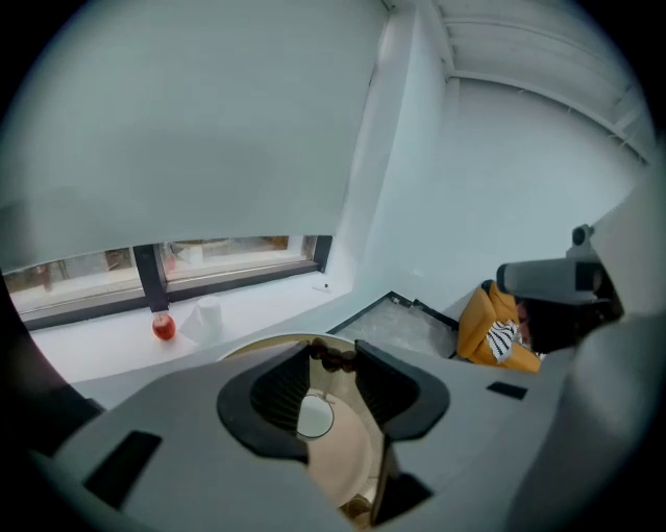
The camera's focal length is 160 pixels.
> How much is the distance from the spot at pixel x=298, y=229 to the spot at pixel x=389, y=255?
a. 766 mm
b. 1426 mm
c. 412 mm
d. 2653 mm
a
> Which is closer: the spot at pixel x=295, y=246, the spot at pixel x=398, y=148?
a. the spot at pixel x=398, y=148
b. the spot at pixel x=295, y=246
a
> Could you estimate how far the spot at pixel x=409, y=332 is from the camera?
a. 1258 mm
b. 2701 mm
a
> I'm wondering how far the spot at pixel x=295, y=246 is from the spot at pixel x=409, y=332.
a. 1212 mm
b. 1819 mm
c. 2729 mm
a
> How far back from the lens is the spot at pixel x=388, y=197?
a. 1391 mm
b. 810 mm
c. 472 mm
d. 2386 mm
b
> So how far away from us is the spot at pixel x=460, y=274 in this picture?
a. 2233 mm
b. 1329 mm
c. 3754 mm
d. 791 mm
b
